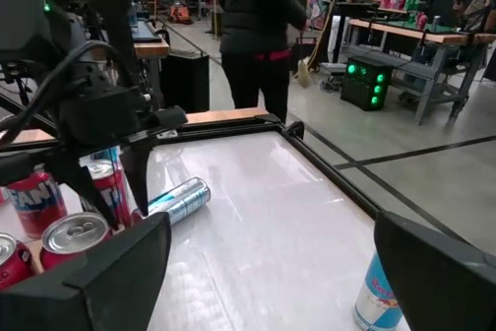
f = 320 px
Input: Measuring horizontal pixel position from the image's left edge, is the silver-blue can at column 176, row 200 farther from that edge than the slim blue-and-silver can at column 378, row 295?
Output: no
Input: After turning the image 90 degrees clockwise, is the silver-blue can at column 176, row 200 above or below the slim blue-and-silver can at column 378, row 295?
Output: above
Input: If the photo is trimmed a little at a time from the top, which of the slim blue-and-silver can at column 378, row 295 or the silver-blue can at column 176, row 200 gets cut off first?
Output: the silver-blue can
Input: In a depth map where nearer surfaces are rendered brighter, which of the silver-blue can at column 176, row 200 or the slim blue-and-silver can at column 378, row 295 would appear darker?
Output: the silver-blue can
